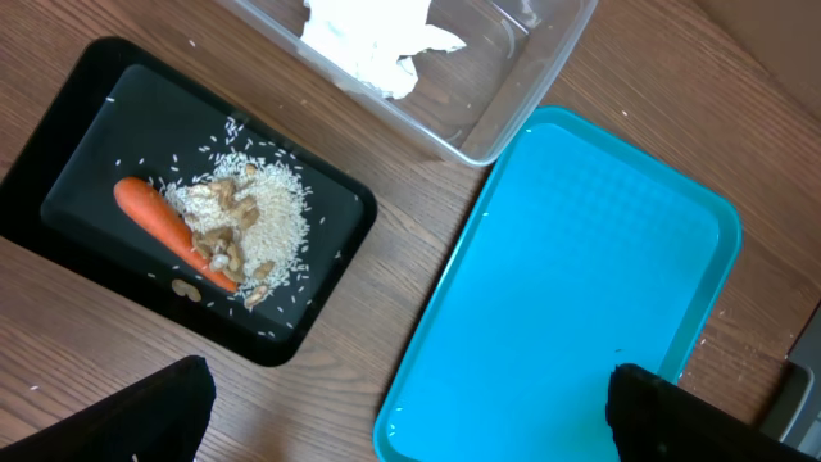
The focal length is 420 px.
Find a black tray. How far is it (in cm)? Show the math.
Pixel: (130, 114)
Opposite edges: (129, 297), (243, 112)
Size in the image = √((243 − 129)² + (297 − 112)²) = 217 px
Real size ≈ 19.9 cm
Depth = focal length × real size ÷ size in the image = 420 × 19.9 ÷ 217 = 38.5 cm
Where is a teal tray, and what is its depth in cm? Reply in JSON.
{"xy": [599, 244], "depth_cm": 45.8}
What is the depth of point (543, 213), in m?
0.444
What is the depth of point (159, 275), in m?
0.385
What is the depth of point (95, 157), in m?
0.368
